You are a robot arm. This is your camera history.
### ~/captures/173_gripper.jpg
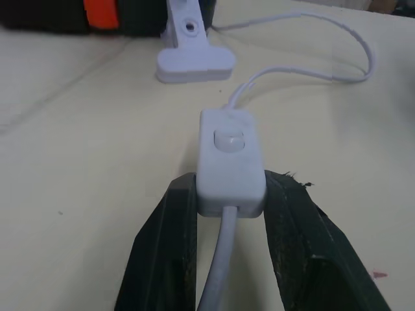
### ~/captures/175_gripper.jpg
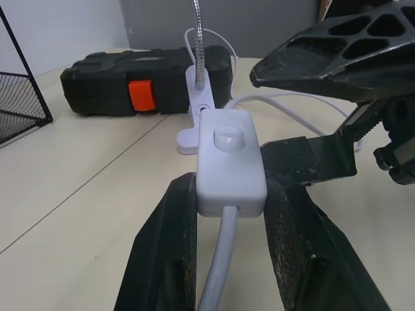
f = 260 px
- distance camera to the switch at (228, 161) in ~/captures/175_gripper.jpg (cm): 9.2
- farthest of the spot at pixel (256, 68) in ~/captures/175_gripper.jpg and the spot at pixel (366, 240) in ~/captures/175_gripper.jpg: spot at pixel (366, 240) in ~/captures/175_gripper.jpg
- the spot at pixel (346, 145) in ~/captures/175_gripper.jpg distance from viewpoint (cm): 13.5
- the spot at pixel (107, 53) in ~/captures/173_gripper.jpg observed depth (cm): 24.9
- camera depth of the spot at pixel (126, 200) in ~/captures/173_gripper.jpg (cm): 13.4
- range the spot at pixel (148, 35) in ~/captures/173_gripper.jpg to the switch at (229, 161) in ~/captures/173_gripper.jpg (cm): 23.8
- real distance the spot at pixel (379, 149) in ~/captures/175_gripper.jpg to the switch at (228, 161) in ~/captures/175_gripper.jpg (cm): 9.9
